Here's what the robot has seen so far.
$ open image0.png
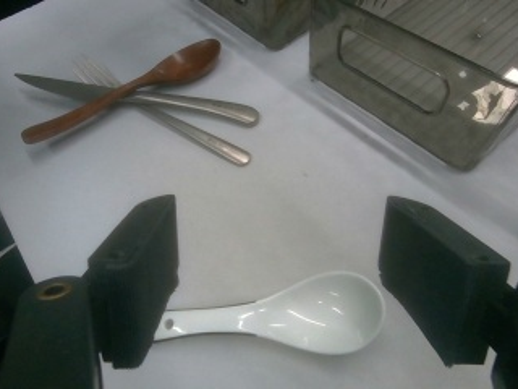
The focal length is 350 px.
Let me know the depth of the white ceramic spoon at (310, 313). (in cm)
19.5

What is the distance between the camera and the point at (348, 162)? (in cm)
25.3

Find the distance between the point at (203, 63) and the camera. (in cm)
30.7

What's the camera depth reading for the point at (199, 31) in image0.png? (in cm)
35.0

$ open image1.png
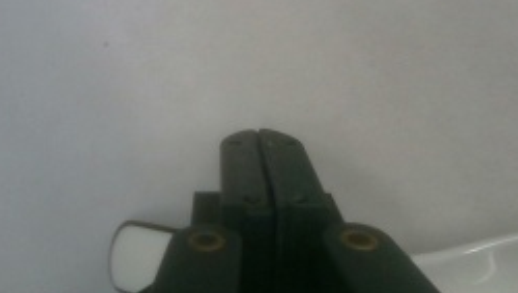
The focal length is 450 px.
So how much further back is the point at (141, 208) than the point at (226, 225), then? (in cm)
4.1

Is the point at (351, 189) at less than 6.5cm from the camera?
no

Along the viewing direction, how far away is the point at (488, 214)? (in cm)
11.6

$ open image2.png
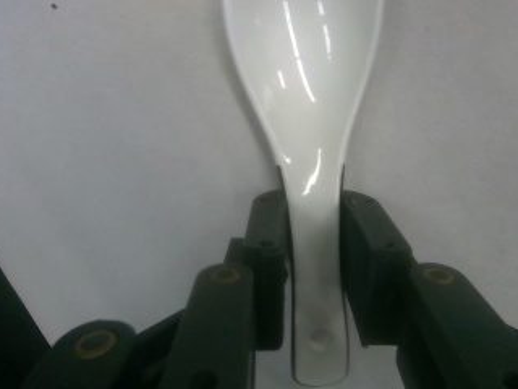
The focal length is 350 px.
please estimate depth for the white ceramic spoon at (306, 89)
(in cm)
8.8

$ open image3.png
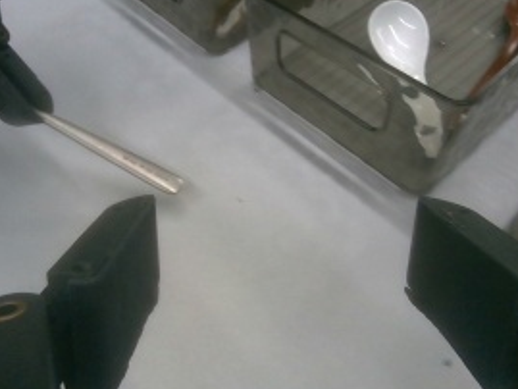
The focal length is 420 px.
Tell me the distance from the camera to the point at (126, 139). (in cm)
28.7

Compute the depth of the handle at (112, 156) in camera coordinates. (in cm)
24.5

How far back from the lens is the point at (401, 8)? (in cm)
30.8

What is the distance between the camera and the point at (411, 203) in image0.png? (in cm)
9.6

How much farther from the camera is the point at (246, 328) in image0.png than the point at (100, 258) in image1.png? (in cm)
7.6

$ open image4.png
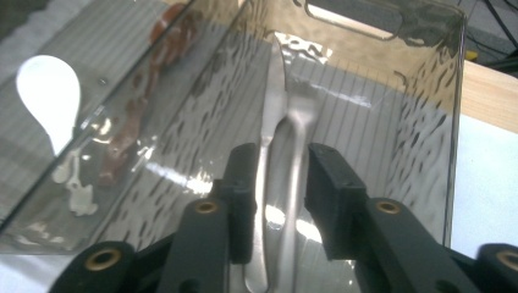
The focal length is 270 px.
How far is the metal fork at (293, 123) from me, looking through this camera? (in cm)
23.3

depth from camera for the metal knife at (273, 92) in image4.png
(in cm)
24.1

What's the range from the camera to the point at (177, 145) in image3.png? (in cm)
28.2

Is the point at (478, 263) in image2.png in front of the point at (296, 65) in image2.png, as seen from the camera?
no

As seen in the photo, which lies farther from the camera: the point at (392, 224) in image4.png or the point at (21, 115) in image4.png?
point at (21, 115) in image4.png

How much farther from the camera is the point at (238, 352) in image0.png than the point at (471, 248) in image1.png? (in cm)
8.1

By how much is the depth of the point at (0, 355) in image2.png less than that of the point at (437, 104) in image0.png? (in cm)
9.8

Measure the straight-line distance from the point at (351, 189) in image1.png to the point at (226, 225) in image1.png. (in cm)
5.0

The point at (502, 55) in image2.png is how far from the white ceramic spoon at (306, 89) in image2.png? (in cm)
6.8

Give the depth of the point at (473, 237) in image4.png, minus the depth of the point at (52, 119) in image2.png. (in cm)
9.1

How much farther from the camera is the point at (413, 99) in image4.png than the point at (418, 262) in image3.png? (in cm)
13.5

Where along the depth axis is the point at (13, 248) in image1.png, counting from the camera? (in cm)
11.4

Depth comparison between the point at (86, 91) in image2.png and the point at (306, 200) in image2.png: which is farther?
point at (86, 91) in image2.png

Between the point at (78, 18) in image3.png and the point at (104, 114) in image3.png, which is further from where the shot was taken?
point at (78, 18) in image3.png

